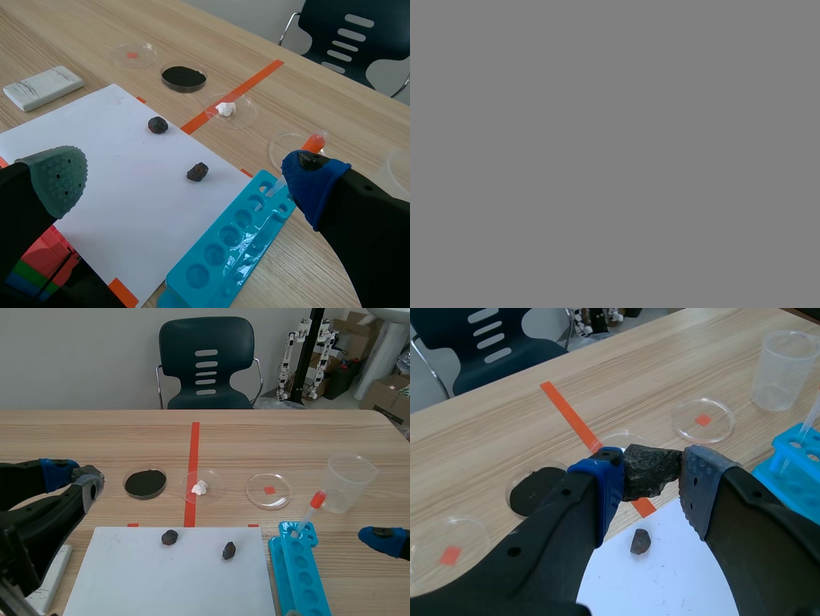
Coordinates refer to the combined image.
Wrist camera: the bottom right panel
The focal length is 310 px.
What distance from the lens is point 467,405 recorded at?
536mm

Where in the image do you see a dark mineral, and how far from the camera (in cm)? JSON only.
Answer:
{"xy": [641, 477], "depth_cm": 14.1}

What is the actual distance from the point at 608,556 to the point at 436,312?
0.973m

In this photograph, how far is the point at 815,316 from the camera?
961mm

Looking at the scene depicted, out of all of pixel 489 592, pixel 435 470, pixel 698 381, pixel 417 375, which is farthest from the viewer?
pixel 417 375

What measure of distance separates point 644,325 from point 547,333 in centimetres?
96.8

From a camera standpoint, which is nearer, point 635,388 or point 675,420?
point 675,420

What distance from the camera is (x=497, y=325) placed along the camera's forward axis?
3.692ft

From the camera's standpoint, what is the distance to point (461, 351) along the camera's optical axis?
1089 mm

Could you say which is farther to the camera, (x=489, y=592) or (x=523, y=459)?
(x=523, y=459)

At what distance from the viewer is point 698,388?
51.3 cm

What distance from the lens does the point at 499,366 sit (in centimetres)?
117.3

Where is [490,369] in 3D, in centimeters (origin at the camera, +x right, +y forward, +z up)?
(-46.0, 116.3, 34.3)

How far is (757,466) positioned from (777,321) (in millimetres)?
426

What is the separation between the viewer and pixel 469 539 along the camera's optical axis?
1.211 feet

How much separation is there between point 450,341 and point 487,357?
0.168 meters

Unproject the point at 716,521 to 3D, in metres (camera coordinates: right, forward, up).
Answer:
(0.038, 0.116, -0.022)

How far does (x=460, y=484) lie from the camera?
424 mm
